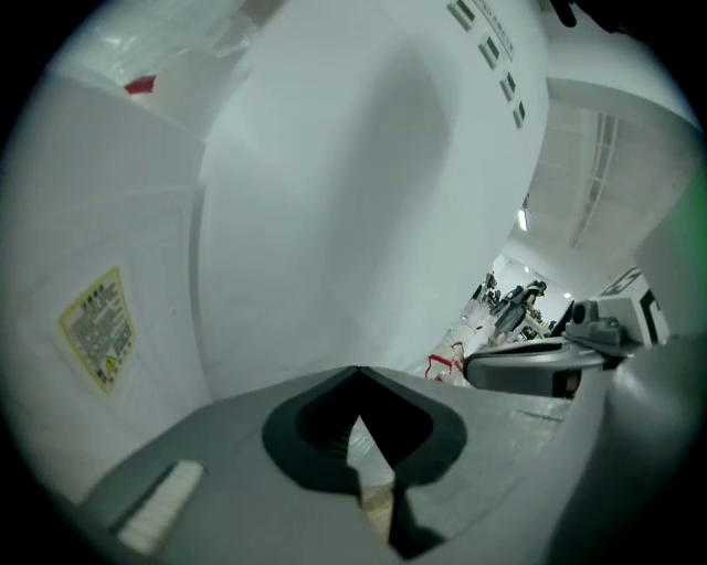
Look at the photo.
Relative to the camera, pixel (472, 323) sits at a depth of 344cm.
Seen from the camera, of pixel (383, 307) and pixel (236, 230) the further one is pixel (383, 307).
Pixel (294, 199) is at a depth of 22cm.
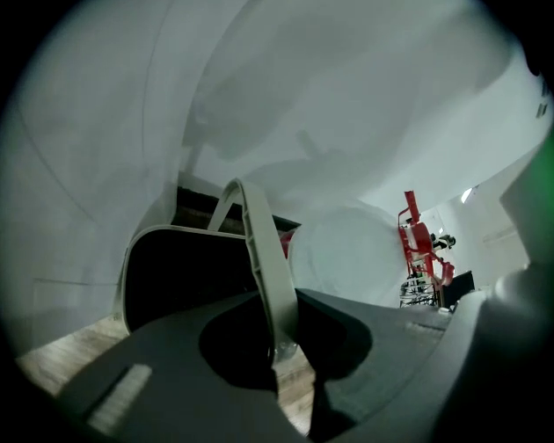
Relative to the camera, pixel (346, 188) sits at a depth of 37cm.
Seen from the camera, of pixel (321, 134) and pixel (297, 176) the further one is pixel (297, 176).
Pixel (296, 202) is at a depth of 43cm.
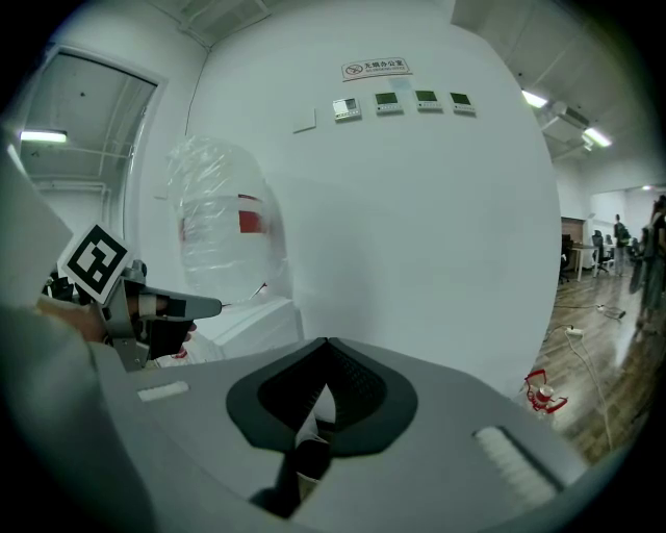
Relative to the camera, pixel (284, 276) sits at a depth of 51cm.
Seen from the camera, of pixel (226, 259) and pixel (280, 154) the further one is pixel (280, 154).
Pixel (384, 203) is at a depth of 41cm.
